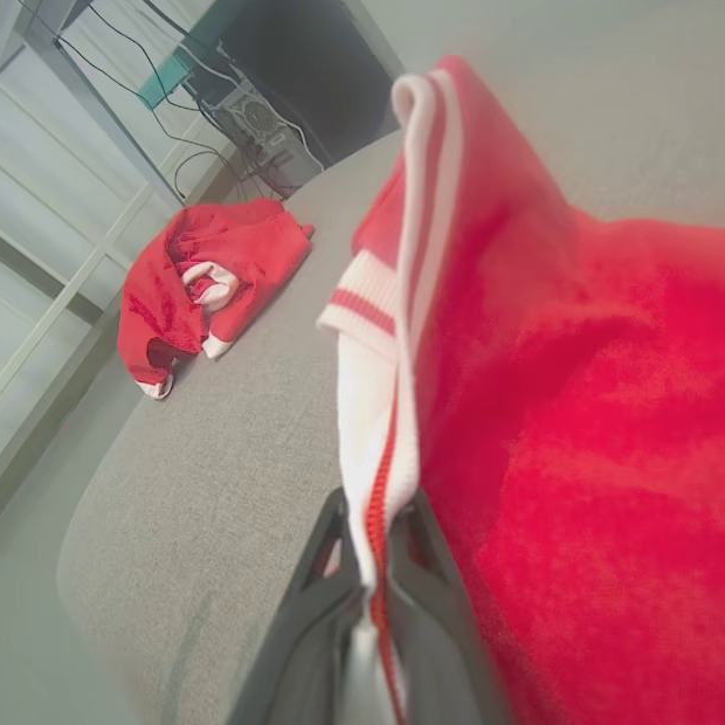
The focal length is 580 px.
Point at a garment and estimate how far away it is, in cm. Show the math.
Pixel: (214, 264)
Opposite edges: (127, 368), (271, 200)
Size in pixels = √((271 − 127)² + (368 − 200)²) = 221 px
Physical size ≈ 18.5 cm
Depth = focal length × physical size / size in pixels = 580 × 18.5 / 221 = 48.6 cm
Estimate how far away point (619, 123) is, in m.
0.26
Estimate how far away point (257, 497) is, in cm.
29.5
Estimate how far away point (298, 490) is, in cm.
27.4
